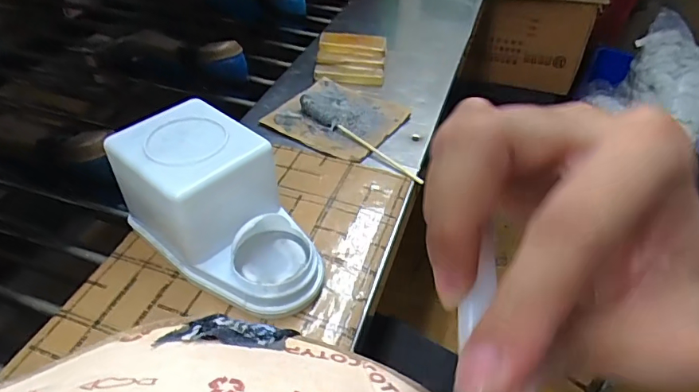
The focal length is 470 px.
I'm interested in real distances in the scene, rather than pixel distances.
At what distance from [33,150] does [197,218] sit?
30.7 centimetres

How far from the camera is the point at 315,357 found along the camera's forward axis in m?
0.17

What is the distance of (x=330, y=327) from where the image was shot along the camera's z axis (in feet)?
1.25

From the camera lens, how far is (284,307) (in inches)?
14.72

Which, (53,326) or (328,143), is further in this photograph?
(328,143)

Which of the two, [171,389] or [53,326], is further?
[53,326]

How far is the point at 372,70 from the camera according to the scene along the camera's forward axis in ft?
2.22

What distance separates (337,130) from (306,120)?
47mm

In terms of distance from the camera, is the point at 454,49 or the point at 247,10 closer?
the point at 454,49

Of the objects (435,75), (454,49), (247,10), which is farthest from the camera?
(247,10)

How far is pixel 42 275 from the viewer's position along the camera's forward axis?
0.79 m

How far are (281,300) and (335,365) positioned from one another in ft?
0.69

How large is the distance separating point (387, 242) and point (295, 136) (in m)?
0.20

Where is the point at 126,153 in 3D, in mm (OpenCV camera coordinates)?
(-174, -33, 370)

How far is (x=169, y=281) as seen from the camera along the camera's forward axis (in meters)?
0.41

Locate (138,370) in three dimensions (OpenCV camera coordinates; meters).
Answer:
(-0.064, 0.053, 0.144)

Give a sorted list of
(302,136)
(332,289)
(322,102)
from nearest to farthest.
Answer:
(332,289)
(302,136)
(322,102)

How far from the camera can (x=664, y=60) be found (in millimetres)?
1559

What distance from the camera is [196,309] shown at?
388 mm

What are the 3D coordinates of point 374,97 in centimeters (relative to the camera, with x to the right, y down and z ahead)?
(3.5, -13.7, 65.5)

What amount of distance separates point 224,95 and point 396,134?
0.30m

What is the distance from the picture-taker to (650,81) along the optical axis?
158.8cm

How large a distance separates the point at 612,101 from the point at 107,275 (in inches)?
65.85
